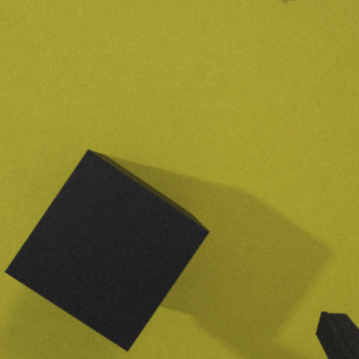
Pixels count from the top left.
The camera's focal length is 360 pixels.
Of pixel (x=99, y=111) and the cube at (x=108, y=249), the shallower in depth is the cube at (x=108, y=249).
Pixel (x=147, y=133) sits 157 millimetres from the camera.
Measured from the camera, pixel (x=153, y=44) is 156 millimetres away.
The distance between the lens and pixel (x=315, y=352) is 167 millimetres.
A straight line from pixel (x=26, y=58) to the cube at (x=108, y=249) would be 95 millimetres long.
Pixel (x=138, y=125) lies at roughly 156 millimetres from the camera.
